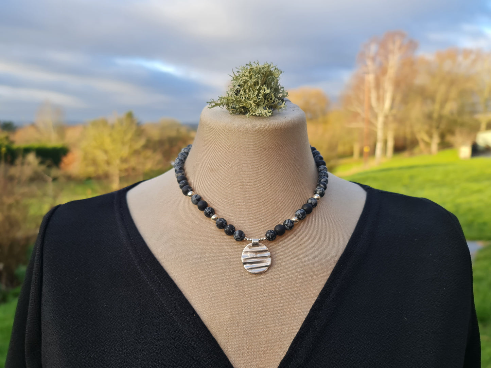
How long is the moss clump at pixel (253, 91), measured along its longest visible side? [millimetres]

About 66 mm

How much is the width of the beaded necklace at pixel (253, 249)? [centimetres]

About 12.4 cm

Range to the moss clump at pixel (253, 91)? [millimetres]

About 394 mm

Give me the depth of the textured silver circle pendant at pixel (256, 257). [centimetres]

About 37.7 cm

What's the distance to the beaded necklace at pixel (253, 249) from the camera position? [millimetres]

About 380 mm

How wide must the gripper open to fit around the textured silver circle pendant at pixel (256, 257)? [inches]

About 1.0 in

